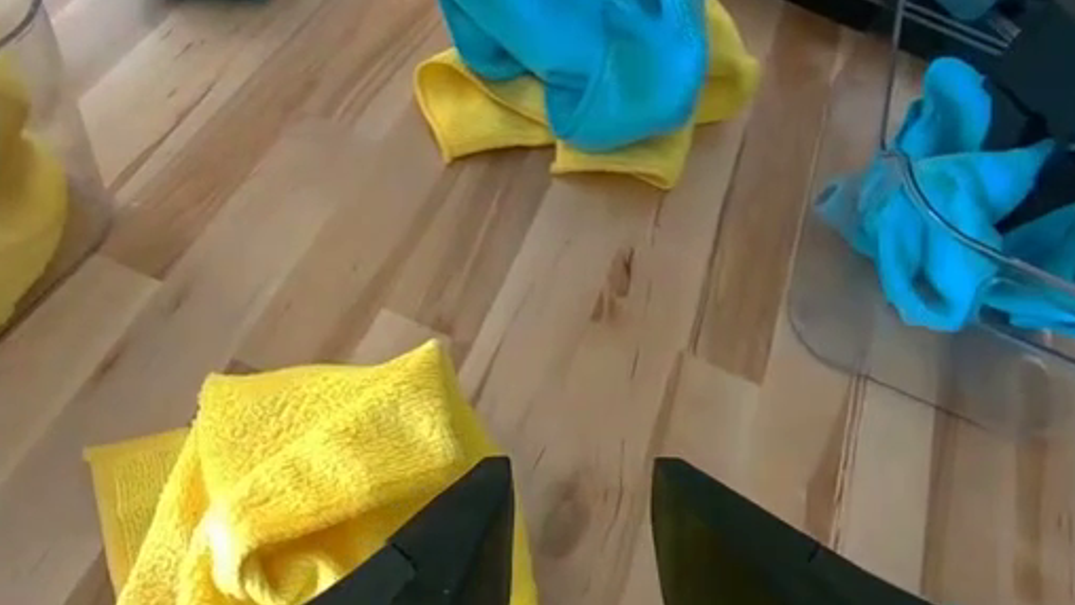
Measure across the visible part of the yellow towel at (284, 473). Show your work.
Actual size ≈ 13.9 cm
Endpoints: (113, 576), (453, 373)
Apparent size = sqrt((453 - 113)^2 + (576 - 373)^2) = 396 px
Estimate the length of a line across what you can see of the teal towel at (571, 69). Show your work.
Actual size ≈ 12.2 cm
Endpoints: (470, 69), (705, 69)
Apparent size = 705 - 470 = 235 px
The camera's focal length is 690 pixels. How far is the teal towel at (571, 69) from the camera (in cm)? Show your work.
Distance = focal length * actual size / apparent size = 690 * 12.2 / 235 = 35.8 cm
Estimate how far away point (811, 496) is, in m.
0.307
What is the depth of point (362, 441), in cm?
22.4
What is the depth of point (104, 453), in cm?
25.6
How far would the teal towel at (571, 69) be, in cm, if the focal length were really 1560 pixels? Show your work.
Distance = focal length * actual size / apparent size = 1560 * 12.2 / 235 = 81.0 cm
